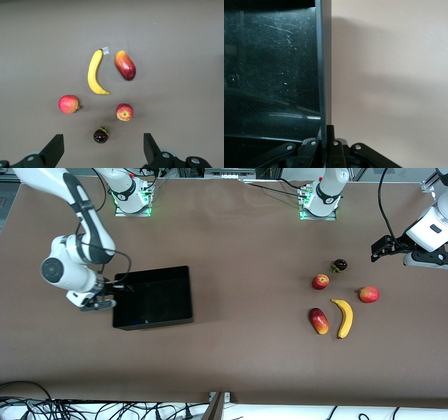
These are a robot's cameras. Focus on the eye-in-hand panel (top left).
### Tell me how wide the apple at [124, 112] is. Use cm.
7

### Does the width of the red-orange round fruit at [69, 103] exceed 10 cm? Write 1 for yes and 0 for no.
0

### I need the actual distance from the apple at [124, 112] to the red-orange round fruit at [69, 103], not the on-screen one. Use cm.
22

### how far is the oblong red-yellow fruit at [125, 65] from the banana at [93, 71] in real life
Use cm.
13

